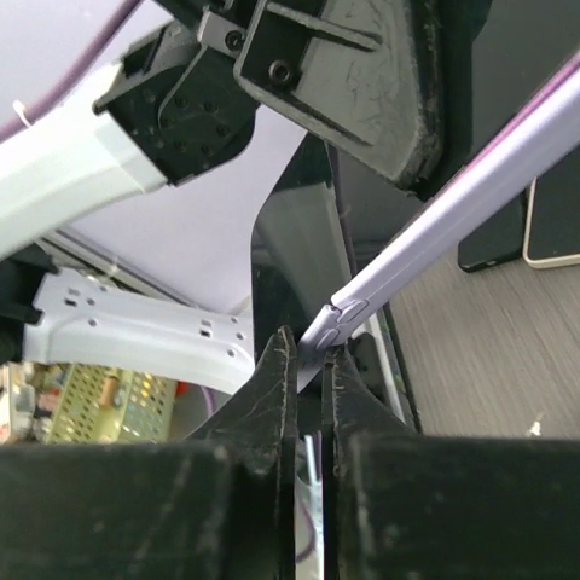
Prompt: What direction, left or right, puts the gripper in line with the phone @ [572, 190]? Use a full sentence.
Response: Relative to the end effector, the phone @ [572, 190] falls on the right.

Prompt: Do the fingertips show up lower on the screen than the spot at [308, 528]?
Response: No.

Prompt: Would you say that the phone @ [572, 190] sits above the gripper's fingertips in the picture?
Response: Yes.

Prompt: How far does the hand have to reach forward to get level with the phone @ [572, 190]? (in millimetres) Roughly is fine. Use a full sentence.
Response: The approach-axis offset between the TCP and the phone @ [572, 190] is 315mm.

